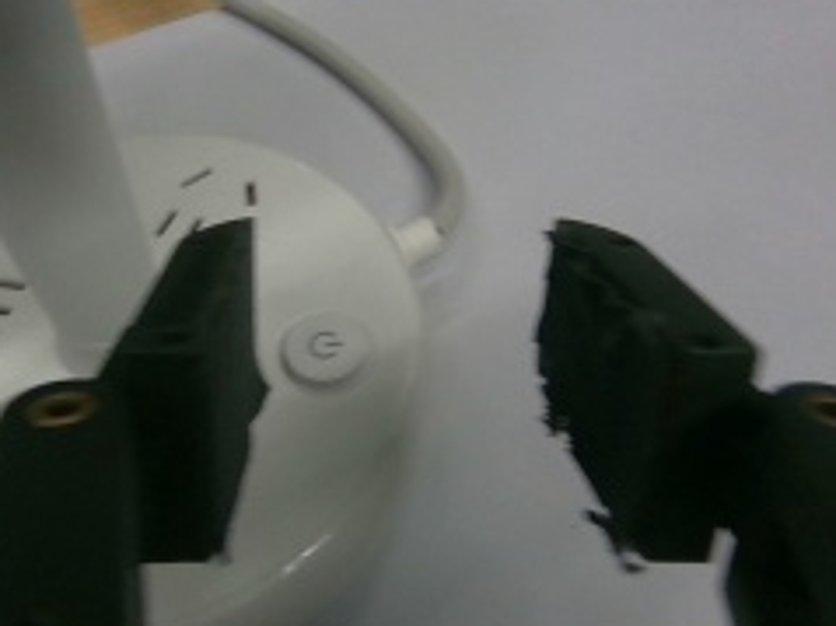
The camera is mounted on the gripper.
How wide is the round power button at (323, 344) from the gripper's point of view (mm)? 16
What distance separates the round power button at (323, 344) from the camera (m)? 0.144
